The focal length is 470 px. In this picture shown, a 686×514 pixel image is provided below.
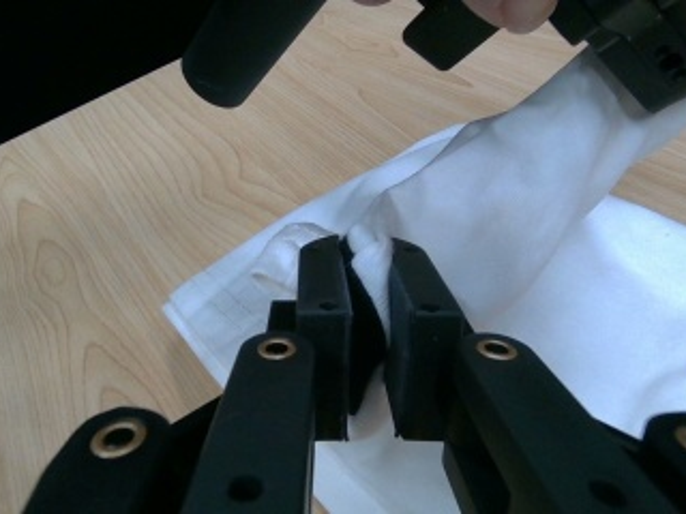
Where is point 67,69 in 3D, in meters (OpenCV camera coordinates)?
(-0.372, -0.254, 0.601)

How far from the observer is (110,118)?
36.0cm

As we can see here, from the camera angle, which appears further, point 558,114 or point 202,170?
point 202,170

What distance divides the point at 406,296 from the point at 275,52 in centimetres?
9.1

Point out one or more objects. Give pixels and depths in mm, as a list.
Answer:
- cloth (519, 193): 123 mm

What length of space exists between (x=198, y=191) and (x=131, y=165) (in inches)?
2.67

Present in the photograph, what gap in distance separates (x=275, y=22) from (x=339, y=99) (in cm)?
20.5

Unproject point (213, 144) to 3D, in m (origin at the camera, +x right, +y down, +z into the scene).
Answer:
(-0.089, -0.077, 0.314)

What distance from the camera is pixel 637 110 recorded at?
0.137m

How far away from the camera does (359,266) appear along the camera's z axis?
0.336 feet

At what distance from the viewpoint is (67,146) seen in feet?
1.122

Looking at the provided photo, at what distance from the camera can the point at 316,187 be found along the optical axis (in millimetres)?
268

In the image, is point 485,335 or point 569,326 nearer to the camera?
point 485,335

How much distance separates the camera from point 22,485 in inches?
6.85

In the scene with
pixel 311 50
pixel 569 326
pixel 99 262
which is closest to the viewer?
pixel 569 326

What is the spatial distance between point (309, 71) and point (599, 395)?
0.295 m

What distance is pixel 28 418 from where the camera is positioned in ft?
0.634

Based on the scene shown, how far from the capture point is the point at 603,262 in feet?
0.676
